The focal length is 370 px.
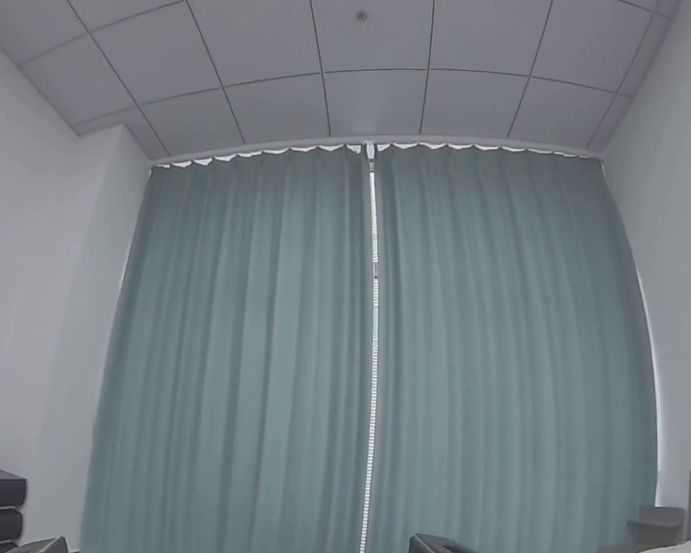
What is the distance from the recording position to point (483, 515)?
1.606 metres

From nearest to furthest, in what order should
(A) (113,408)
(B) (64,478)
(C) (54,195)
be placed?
1. (B) (64,478)
2. (A) (113,408)
3. (C) (54,195)

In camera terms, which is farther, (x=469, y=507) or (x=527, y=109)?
(x=527, y=109)

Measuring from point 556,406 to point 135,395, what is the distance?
7.822 ft

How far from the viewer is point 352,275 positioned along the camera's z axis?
2.172 metres

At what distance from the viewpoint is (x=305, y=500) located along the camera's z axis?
1631 millimetres

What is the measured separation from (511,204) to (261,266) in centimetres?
161.6

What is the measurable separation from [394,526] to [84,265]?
89.14 inches

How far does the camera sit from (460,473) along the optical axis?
5.578ft

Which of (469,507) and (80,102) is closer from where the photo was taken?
(469,507)

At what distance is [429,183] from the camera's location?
8.115 ft

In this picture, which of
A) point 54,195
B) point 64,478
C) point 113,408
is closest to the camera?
point 64,478

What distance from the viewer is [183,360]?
1.989 meters

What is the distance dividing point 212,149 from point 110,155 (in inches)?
29.82

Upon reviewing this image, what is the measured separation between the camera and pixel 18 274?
1695mm

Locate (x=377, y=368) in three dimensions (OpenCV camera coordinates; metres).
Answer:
(0.175, 0.467, 1.929)

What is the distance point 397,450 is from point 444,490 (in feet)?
1.031

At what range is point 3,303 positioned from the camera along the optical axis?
61.55 inches

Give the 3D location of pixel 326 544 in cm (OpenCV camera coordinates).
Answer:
(-2.7, 128.5, 152.9)

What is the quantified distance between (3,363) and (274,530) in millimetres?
1845

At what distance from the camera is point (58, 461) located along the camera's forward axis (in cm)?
144.6

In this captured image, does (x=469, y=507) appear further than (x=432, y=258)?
No

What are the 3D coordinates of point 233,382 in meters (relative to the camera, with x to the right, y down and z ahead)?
(-0.608, 0.577, 1.924)
